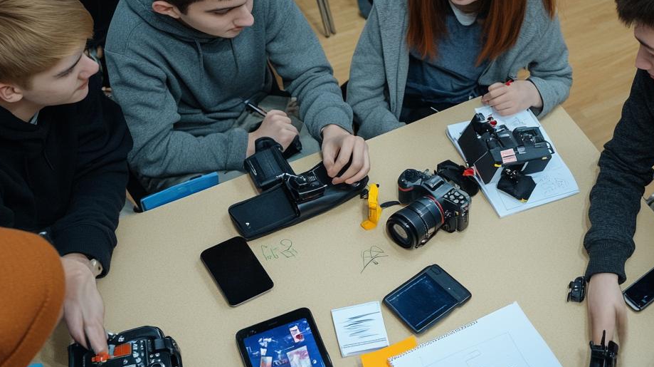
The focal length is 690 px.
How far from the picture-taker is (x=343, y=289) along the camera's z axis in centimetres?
142

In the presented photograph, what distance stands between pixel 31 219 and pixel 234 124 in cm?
62

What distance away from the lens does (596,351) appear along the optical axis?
122 cm

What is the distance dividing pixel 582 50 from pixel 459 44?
53.4 inches

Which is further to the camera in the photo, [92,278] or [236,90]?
[236,90]

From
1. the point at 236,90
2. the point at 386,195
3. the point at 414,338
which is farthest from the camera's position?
the point at 236,90

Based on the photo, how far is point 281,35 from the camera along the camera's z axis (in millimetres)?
1957

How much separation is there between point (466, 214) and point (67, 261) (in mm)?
814

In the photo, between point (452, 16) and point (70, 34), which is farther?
point (452, 16)

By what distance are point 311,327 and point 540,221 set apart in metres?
0.55

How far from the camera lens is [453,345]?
1.31m

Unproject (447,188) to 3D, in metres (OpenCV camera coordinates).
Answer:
(0.26, 0.01, 1.46)

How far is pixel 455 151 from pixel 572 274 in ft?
1.36

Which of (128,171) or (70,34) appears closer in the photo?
(70,34)

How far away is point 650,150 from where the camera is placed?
155cm

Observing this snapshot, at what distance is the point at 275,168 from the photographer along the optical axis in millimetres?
1617

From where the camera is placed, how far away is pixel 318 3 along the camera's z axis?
3221 mm

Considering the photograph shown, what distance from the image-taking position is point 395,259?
1464 millimetres

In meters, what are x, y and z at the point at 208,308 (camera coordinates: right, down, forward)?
(-0.23, 0.25, 1.43)

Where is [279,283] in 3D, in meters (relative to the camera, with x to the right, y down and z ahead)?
(-0.10, 0.21, 1.45)

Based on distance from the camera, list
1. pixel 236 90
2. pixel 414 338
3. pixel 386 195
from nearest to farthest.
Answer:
pixel 414 338 → pixel 386 195 → pixel 236 90

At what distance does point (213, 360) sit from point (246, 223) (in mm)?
308

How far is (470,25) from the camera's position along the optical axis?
1864 millimetres
